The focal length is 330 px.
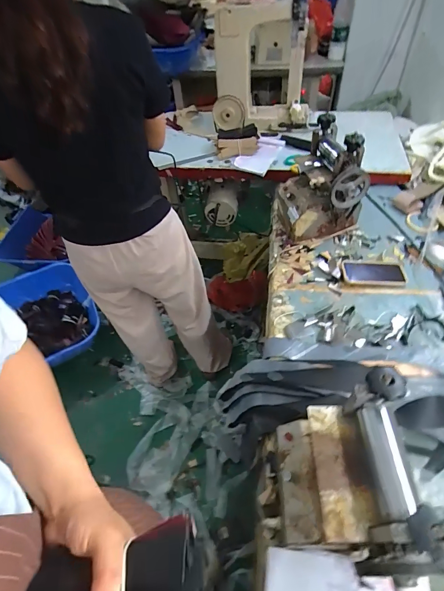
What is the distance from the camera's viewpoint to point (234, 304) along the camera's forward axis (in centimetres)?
180.2

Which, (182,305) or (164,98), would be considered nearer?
(164,98)

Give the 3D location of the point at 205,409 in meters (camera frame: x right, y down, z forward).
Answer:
(-0.070, 0.486, 1.420)

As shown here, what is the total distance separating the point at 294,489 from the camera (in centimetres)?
50.0

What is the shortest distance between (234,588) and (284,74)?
2136 millimetres

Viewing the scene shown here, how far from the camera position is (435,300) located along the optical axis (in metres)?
0.80

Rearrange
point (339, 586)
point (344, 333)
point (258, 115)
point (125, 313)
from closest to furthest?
point (339, 586) → point (344, 333) → point (125, 313) → point (258, 115)

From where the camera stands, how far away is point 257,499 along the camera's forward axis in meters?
0.58

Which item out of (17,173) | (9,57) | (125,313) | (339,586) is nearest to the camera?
(9,57)

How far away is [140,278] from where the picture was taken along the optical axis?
885 mm

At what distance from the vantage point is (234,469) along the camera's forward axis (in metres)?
1.25

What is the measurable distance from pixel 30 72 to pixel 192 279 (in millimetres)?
644

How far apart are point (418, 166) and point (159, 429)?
1369 millimetres

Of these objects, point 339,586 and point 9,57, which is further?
point 339,586

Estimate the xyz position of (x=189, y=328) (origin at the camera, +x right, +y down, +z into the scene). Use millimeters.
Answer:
(-120, 120, 1220)

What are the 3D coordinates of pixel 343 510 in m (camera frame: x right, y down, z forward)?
(0.151, 0.268, 0.414)

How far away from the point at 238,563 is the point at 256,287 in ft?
3.74

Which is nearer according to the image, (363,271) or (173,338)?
(363,271)

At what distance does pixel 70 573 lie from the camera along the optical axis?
26.6 cm

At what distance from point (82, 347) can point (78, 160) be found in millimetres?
1055

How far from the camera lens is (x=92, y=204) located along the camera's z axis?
2.321 ft

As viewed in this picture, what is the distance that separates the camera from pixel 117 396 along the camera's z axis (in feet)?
4.83

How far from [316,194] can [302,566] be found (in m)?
0.82
